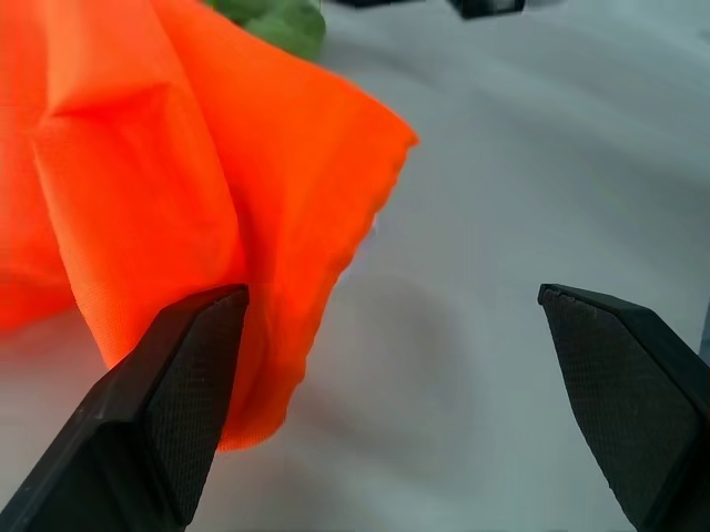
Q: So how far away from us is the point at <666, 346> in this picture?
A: 6.9 cm
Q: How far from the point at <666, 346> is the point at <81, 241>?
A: 10.3 cm
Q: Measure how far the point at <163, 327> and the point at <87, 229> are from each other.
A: 2.6 cm
